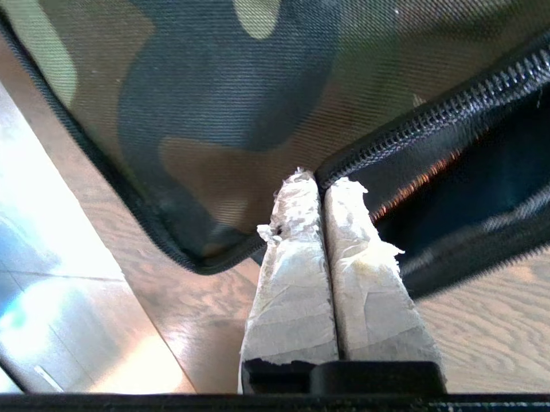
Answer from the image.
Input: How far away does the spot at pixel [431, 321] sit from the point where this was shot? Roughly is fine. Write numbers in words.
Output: three hundred fifty-six millimetres
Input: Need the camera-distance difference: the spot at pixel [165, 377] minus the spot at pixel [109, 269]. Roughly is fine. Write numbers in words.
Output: one hundred twenty-seven millimetres
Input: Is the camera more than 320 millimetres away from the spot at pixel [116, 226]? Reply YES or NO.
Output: YES
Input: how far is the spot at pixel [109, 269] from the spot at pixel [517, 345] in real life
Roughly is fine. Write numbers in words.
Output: six hundred thirty-six millimetres
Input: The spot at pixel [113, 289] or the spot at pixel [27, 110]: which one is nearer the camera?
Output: the spot at pixel [27, 110]
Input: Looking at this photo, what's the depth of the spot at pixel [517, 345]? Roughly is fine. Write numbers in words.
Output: three hundred eighteen millimetres
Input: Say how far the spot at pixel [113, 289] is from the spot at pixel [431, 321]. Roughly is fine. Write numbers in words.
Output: six hundred three millimetres
